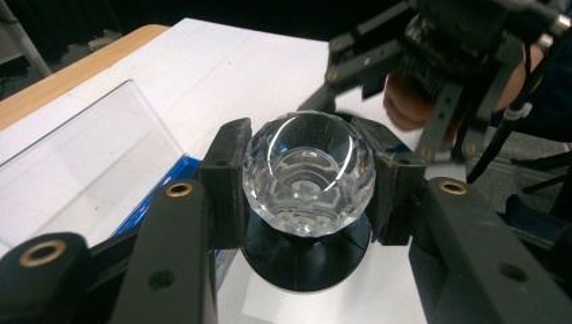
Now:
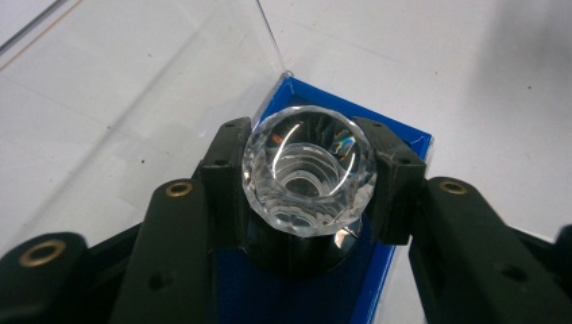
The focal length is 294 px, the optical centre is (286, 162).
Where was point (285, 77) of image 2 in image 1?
[183, 156]
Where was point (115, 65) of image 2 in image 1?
[89, 159]
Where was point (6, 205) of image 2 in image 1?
[8, 238]
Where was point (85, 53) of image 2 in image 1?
[72, 154]
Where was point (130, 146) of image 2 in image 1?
[90, 201]
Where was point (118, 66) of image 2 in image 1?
[90, 160]
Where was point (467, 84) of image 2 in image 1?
hidden
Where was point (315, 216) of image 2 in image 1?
moved
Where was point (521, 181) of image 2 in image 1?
hidden
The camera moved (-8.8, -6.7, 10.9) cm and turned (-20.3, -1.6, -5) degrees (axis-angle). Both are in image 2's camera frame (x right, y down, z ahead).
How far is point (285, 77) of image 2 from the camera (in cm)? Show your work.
Match in image 1: (183, 156)
Lens distortion: small
Corrected for the turn = (183, 156) rotated by (20.3, 1.6, 5) degrees = (190, 37)
Disparity in x = 190 − 285 = -95 px
Pixels from centre = 190 − 286 = -96 px
Depth = (focal length × move right − pixels from centre × move ahead) ÷ disparity = (294 × (-8.8) − (-96) × 10.9) ÷ (-95) = (-2587.2 − (-1046.4)) ÷ (-95) = -1540.8 ÷ (-95) = 16.2 cm
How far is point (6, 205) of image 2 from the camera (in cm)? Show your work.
Match in image 1: (8, 238)
Lens distortion: small
Corrected for the turn = (8, 238) rotated by (20.3, 1.6, 5) degrees = (26, 108)
Disparity in y = 108 − 205 = -97 px
Pixels from centre = 108 − 162 = -54 px
Depth = (focal length × move down − pixels from centre × move ahead) ÷ disparity = (294 × (-6.7) − (-54) × 10.9) ÷ (-97) = (-1969.8 − (-588.6)) ÷ (-97) = -1381.2 ÷ (-97) = 14.2 cm
